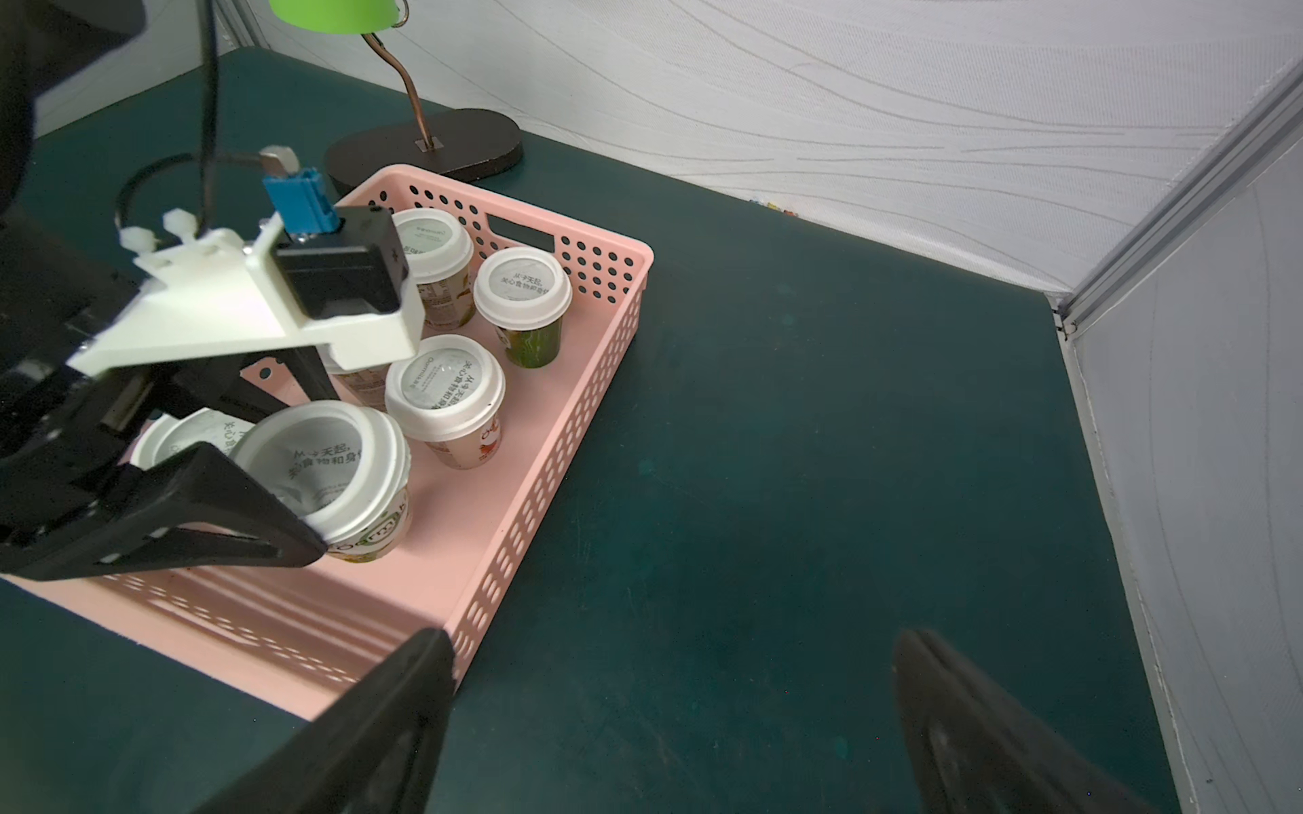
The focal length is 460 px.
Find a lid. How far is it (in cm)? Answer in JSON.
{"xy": [522, 286], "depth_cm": 36.0}
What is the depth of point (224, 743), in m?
0.247
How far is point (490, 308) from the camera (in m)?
0.340
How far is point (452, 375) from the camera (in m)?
0.306
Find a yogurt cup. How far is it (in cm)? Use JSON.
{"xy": [436, 239], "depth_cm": 37.1}
